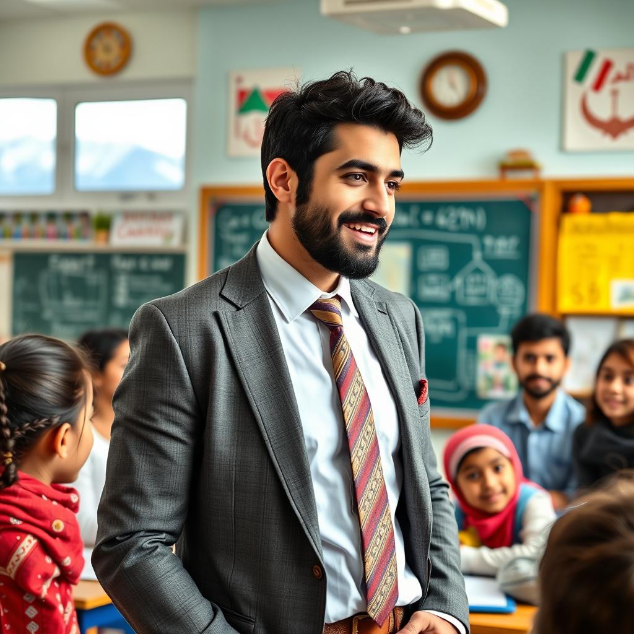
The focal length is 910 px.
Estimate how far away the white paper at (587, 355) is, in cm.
447.3
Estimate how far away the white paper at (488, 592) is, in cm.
243.8
